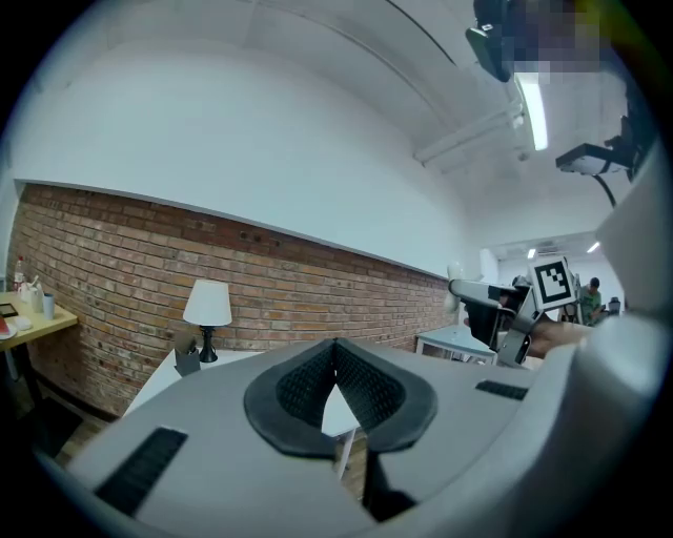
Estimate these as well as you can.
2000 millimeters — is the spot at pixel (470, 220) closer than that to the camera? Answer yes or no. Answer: No
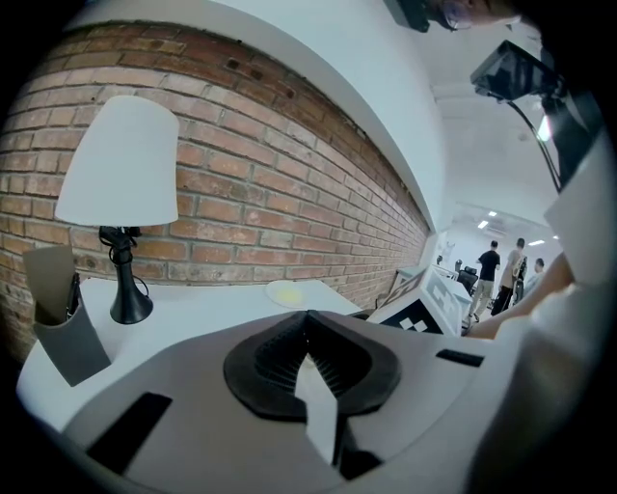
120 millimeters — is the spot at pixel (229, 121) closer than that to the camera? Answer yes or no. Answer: No
